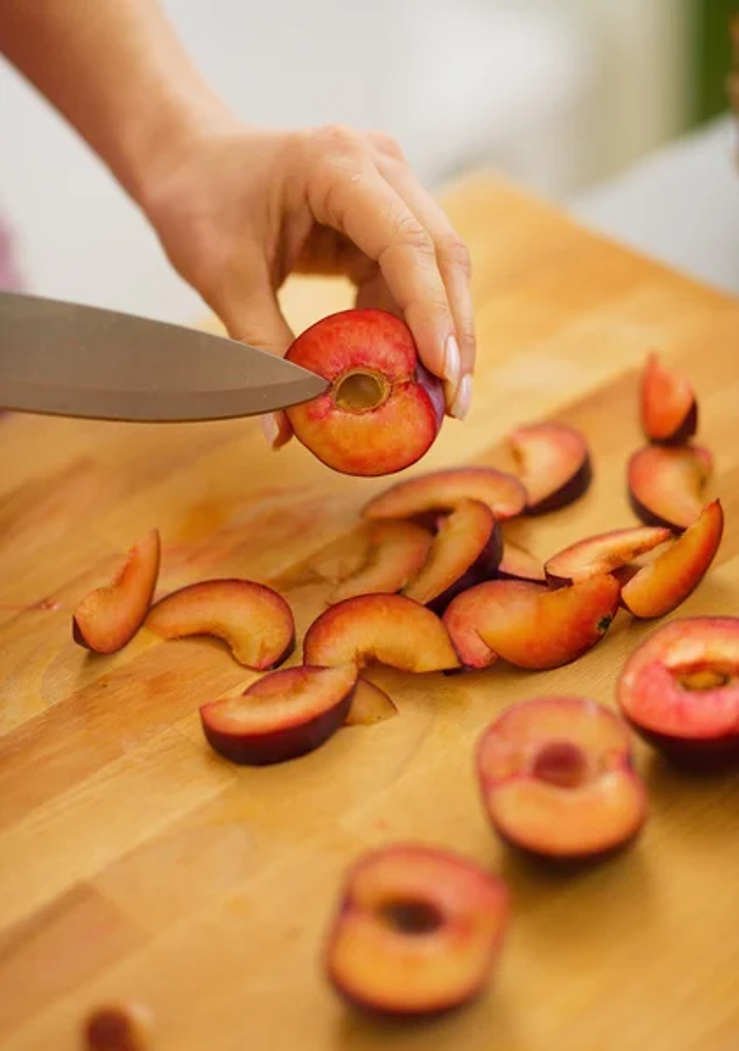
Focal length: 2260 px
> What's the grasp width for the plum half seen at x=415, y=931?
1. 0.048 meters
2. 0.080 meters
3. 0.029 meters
1
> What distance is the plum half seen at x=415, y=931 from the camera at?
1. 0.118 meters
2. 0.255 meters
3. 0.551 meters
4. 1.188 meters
3
